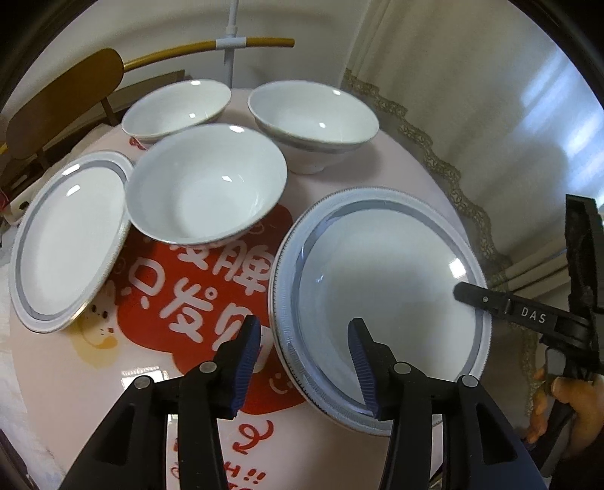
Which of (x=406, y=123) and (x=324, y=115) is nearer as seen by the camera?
(x=324, y=115)

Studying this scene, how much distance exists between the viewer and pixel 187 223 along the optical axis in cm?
20.0

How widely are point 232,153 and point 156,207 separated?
87 mm

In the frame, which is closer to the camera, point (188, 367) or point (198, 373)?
point (198, 373)

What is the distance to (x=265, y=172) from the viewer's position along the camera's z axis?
19.5cm

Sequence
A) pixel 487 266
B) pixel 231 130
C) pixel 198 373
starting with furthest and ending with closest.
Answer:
pixel 487 266 → pixel 231 130 → pixel 198 373

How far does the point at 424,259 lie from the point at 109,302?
0.28 metres

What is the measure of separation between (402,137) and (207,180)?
1.20 metres

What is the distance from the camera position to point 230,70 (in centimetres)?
90.4

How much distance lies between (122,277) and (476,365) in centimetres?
32.7

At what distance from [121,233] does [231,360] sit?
6.62 inches

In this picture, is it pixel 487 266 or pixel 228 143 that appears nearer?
pixel 228 143

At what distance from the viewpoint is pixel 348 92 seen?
47.50 inches

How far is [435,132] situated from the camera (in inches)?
32.44

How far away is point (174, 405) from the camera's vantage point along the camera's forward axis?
0.199ft

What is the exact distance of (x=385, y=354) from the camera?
8.4 centimetres

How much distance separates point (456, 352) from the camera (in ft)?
0.50

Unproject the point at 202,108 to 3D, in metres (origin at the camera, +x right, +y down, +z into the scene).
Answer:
(-0.116, -0.200, 0.239)

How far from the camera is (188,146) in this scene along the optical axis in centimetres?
18.6

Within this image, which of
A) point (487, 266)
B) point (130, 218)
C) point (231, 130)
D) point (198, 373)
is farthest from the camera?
point (487, 266)

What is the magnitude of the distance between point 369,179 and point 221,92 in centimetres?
22.1

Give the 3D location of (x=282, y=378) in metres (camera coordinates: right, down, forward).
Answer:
(-0.010, 0.092, 0.182)

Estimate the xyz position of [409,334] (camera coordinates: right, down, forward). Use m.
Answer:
(0.089, 0.053, 0.166)
